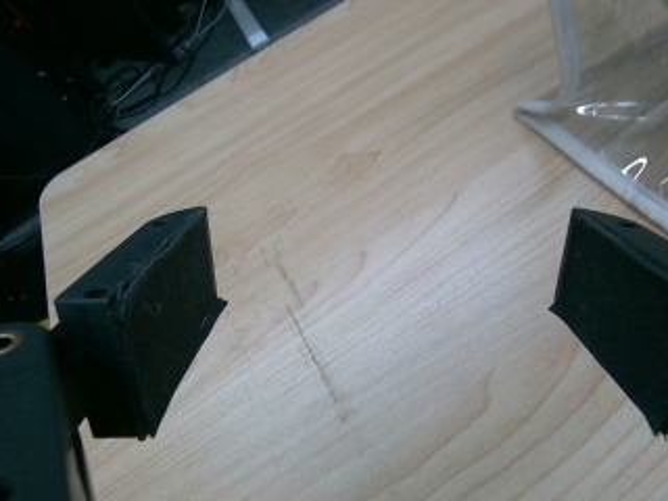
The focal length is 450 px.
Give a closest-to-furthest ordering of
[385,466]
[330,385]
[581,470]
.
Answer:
1. [581,470]
2. [385,466]
3. [330,385]

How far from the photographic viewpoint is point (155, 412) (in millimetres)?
75

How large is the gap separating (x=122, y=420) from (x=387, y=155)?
250 millimetres

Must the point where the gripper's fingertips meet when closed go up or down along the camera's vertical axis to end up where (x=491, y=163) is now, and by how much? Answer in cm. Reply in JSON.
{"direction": "up", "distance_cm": 5.8}

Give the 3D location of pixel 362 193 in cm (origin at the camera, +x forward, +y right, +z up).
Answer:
(28.6, 1.8, 3.6)

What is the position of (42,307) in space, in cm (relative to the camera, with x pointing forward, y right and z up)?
(120.6, -75.4, -14.9)

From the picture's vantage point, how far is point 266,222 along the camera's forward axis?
300 mm

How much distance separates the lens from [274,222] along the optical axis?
11.72 inches

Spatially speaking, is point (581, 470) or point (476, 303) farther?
point (476, 303)

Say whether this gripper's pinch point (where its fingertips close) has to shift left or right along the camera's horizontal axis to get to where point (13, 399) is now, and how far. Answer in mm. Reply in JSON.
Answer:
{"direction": "left", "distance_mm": 55}

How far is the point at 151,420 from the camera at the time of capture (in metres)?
0.07

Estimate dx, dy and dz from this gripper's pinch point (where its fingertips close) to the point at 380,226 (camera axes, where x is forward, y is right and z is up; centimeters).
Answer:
(15.7, 1.2, 2.1)

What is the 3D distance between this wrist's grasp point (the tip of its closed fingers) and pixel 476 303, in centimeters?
12.9

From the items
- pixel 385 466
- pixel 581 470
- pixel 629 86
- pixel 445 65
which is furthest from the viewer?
pixel 445 65

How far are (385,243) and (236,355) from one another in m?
0.10

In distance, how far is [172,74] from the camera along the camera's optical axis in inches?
66.60

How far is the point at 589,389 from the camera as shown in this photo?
190 millimetres

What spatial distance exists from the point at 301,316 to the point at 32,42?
5.712 feet

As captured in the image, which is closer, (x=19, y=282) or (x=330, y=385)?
(x=330, y=385)

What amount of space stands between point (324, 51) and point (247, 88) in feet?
0.24

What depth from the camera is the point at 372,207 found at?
27.8 centimetres

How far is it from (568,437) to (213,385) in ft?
0.58

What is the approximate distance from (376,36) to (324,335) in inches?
9.98

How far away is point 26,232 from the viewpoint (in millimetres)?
1383

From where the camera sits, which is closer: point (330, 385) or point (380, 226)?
point (330, 385)

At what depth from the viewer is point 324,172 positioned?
1.004 feet

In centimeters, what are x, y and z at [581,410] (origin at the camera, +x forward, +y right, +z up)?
(18.8, 10.6, -6.9)
